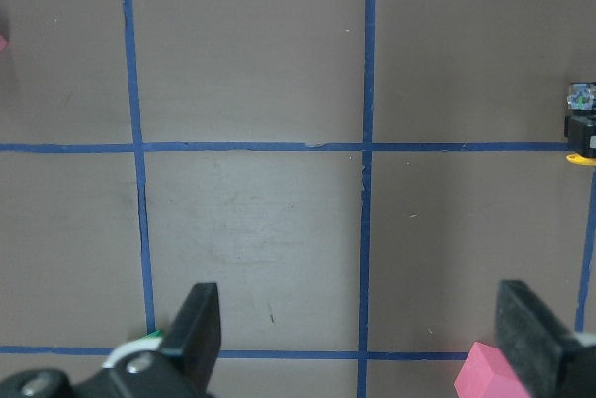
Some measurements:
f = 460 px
vertical distance from gripper axis to the button at (591, 136) (tool frame), in centimeters? -> up 2.2 cm
Which side of the fingers is the button at (591, 136) on, and how far over, in centimeters? -> right 22.7 cm
how far forward must the claw go to be level with the button at (591, 136)
Answer in centimeters. -> 27.8 cm
